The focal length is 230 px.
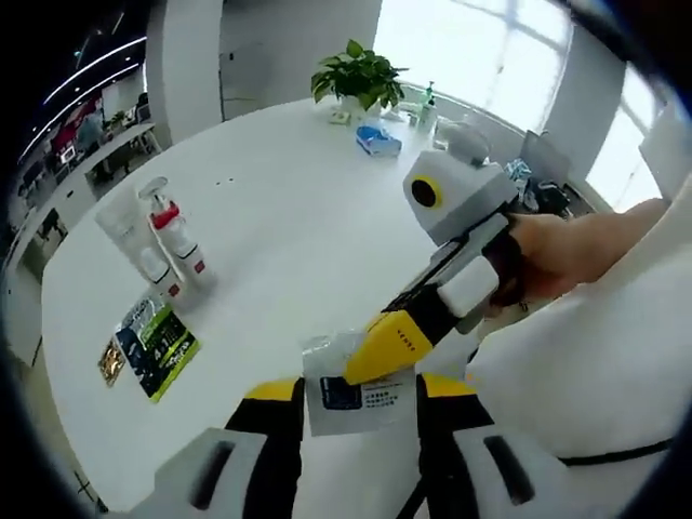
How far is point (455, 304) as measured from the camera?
0.280 ft

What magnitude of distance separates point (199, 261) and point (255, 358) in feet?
0.462

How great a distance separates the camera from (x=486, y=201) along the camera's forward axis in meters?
0.124

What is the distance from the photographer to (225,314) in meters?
0.266

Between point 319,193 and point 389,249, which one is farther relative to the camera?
point 319,193

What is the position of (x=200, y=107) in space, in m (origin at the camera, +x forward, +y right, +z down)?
(1.527, -1.686, -1.807)

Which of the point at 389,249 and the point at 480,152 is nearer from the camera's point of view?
the point at 480,152

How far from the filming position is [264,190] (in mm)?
433

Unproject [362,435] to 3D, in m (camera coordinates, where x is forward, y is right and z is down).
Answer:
(0.205, 0.007, 0.175)

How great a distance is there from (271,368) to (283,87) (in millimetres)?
3007

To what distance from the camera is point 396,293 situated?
32.4 centimetres

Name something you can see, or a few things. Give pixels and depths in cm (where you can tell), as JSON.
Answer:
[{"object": "white pump bottle", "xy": [174, 241], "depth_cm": 20.2}, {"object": "small gold sachet", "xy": [110, 362]}, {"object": "blue pack", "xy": [377, 137], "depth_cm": 57.1}, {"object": "potted plant", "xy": [353, 78], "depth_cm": 61.7}, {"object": "round white table", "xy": [302, 238], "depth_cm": 36.3}, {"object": "pale tube", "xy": [124, 236]}]

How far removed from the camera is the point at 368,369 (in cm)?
9.4

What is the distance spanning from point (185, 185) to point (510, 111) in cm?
232.6

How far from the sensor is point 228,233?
351 millimetres

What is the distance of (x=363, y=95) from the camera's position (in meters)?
0.656

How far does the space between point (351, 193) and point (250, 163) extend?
11.78 inches

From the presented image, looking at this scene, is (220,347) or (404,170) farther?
(404,170)
